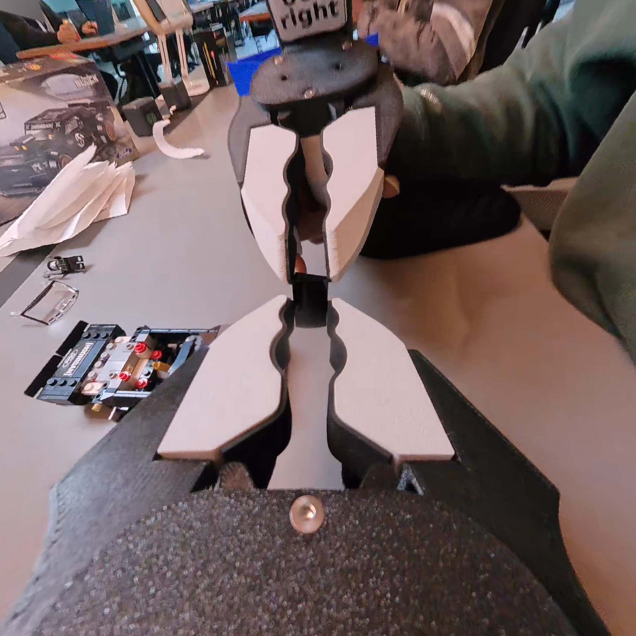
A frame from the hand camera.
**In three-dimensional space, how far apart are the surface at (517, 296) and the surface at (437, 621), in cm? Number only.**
25.4

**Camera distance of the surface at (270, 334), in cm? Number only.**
10.0

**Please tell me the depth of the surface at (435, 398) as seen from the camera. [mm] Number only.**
77

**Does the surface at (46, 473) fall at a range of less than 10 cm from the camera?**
nope

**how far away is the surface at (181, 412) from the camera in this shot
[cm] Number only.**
7.0

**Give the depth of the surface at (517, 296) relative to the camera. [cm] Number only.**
23.6

